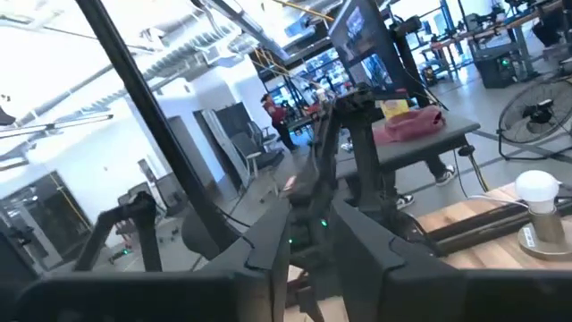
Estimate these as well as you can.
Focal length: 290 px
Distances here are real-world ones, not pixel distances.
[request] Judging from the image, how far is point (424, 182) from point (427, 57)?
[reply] Approximately 3.25 m.
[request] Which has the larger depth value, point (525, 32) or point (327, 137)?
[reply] Point (525, 32).
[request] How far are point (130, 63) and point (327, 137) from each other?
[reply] Approximately 0.43 m.
